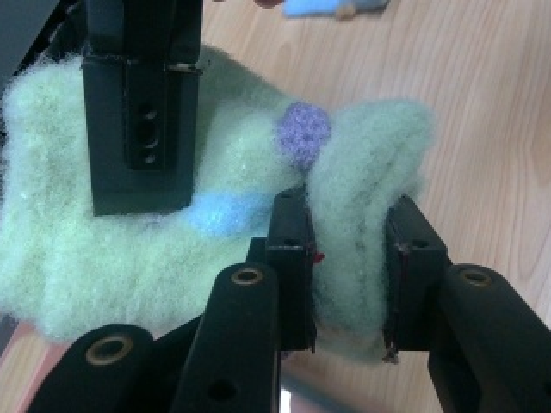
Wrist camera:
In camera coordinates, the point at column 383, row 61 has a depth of 290 millimeters.
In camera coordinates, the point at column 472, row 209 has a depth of 221 millimeters.
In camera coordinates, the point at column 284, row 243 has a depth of 72 millimeters.
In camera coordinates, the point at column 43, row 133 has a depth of 103 millimeters.
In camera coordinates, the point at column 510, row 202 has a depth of 212 millimeters.
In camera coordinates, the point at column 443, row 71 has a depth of 263 millimeters.
